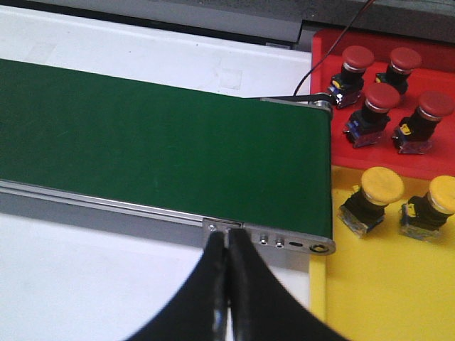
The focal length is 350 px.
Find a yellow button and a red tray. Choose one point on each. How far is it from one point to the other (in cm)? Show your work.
Yellow button: at (382, 186), depth ~ 31.3 cm
Red tray: at (435, 74), depth ~ 52.3 cm
Gap in the image plane ~ 22.8 cm
Depth gap = 52.3 - 31.3 = 21.0 cm
Total distance = sqrt(gap in the image plane**2 + depth gap**2) = sqrt(22.8**2 + 21.0**2) = 31.0 cm
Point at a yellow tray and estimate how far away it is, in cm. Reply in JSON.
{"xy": [384, 287], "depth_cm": 33.4}
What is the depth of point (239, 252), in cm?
9.5
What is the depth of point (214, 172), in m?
0.323
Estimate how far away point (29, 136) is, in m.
0.337
